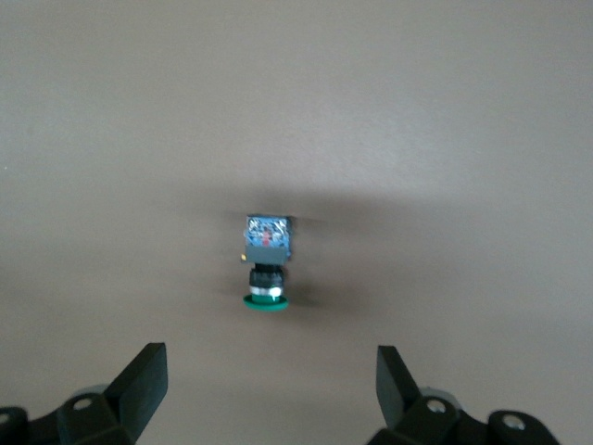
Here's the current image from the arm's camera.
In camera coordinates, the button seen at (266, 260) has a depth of 29.1 centimeters.
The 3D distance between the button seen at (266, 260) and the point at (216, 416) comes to 17.9 centimeters.
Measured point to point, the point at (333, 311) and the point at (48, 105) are 32.3 centimeters apart.
